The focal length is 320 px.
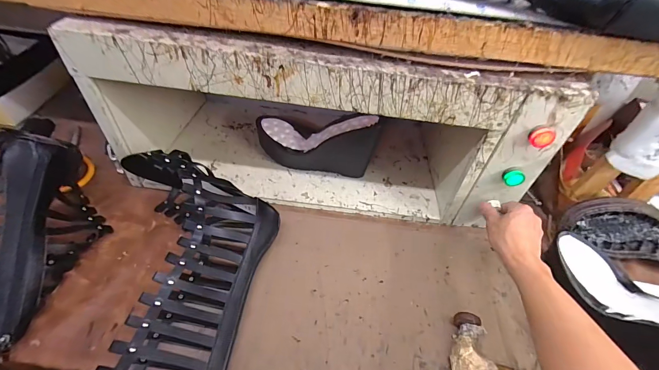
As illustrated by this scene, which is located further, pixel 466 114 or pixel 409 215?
pixel 409 215

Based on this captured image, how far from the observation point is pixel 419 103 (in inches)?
16.28

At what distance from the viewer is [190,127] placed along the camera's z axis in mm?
699

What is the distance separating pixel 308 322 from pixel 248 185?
0.911ft

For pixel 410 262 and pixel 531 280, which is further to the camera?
pixel 410 262

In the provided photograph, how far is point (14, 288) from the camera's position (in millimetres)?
398

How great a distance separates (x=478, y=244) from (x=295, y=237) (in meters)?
0.32

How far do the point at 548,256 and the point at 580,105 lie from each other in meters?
0.26

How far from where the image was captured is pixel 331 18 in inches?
14.80

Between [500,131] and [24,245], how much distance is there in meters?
0.65

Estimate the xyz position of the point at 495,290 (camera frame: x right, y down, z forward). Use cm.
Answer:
(25.9, 16.5, 49.7)

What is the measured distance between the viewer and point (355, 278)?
0.50 meters

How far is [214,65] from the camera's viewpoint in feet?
1.32

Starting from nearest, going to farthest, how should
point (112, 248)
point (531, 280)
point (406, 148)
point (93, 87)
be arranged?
point (531, 280) → point (93, 87) → point (112, 248) → point (406, 148)

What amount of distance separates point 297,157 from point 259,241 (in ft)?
0.62

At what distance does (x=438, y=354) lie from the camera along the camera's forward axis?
1.406 ft

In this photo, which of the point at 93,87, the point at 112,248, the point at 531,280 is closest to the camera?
the point at 531,280

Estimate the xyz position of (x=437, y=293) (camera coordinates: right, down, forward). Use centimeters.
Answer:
(16.6, 16.7, 48.9)

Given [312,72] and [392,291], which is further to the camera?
[392,291]

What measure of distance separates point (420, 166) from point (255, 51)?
0.42m

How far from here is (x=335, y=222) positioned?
0.56 meters

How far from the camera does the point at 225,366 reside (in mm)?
387

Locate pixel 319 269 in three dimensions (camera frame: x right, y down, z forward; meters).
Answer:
(-0.016, 0.134, 0.503)
